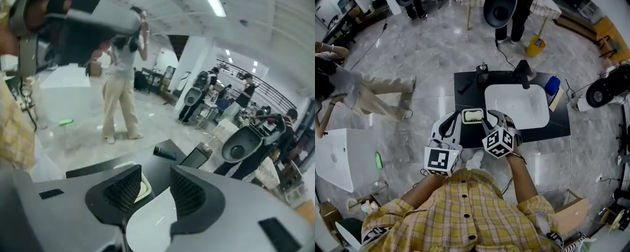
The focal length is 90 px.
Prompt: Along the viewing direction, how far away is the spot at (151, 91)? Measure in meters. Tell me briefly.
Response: The distance from the camera to the spot at (151, 91) is 4.41 m.

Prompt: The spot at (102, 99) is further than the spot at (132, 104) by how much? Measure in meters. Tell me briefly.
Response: The extra depth of the spot at (102, 99) over the spot at (132, 104) is 0.90 m.

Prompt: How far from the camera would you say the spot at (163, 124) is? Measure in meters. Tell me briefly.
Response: The distance from the camera to the spot at (163, 124) is 2.25 m.

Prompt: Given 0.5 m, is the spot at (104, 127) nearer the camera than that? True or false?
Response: False

